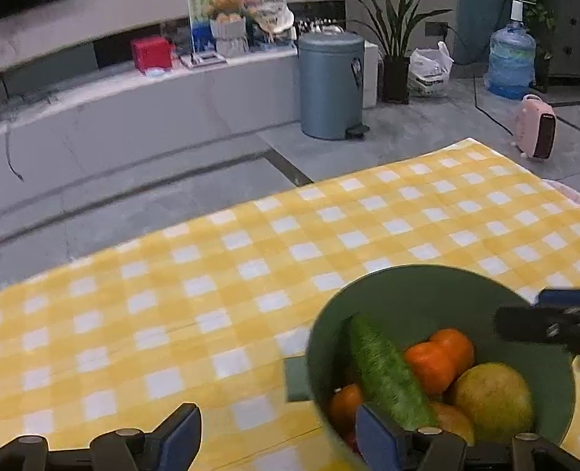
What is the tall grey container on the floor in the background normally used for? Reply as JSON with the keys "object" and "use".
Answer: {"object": "bin", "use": "holding rubbish"}
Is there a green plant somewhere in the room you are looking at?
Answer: Yes, in the background.
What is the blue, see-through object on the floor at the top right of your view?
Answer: A large water bottle.
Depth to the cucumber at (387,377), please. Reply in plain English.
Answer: Roughly 26.5 centimetres from the viewpoint.
